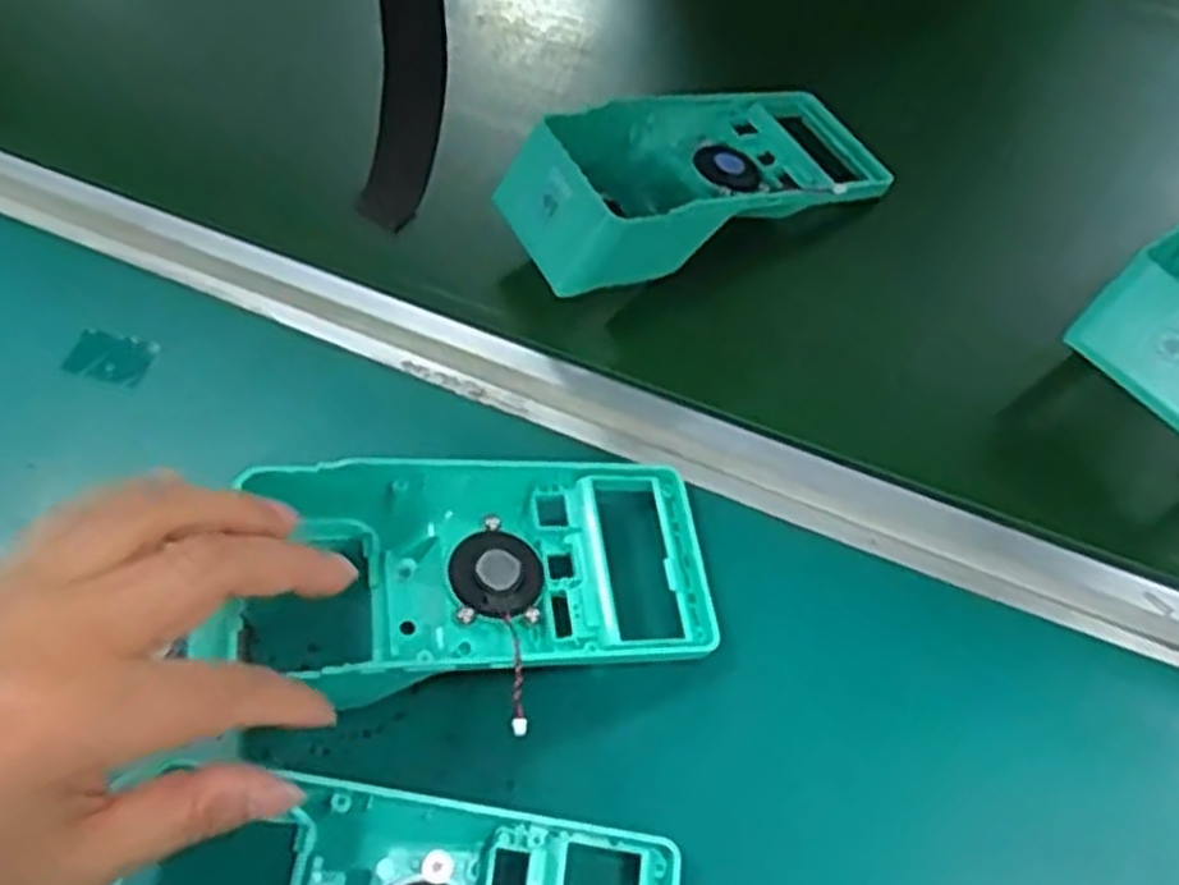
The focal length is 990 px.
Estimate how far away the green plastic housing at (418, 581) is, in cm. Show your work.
Edge pixels: (183, 647), (709, 595)
Real size ≈ 19.5 cm
Apparent size = √((709 - 183)² + (647 - 595)²) = 529 px
Distance = focal length · real size / apparent size = 990 · 19.5 / 529 = 36.5 cm
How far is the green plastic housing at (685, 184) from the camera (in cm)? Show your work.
Edge pixels: (504, 221), (861, 143)
Real size ≈ 17.7 cm
Apparent size = √((861 - 504)² + (221 - 143)²) = 365 px
Distance = focal length · real size / apparent size = 990 · 17.7 / 365 = 48.0 cm
